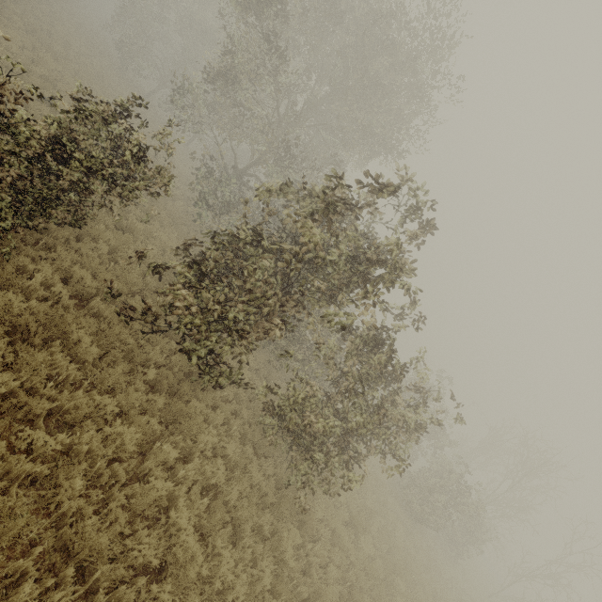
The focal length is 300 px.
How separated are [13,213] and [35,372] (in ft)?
8.87

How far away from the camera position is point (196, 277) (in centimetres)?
646

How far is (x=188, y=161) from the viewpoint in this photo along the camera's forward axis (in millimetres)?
30531

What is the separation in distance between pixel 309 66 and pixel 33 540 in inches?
838

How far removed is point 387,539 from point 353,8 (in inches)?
1000

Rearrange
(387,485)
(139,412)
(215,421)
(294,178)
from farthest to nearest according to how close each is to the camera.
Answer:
(387,485) → (294,178) → (215,421) → (139,412)

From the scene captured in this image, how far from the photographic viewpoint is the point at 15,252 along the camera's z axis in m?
5.91

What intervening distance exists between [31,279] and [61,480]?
4.26 m

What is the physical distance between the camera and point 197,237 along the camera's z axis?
15.9m

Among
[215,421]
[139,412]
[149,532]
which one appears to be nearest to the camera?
[149,532]

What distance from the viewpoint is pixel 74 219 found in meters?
6.66

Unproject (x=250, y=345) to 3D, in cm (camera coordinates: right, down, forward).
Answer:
(-123, 109, 734)

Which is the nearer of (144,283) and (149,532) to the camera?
(149,532)

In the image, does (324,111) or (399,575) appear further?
(324,111)

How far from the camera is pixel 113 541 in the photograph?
4398mm

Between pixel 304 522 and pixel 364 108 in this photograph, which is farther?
pixel 364 108

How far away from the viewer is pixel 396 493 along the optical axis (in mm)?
17875

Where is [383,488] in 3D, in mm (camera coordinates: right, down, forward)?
(4456, 10160, 16297)

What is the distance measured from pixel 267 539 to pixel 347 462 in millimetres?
2683

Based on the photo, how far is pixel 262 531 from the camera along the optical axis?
7105mm

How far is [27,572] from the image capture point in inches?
139

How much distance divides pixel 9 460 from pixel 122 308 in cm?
481

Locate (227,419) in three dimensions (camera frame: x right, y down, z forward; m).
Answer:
(-2.07, 3.33, 8.42)
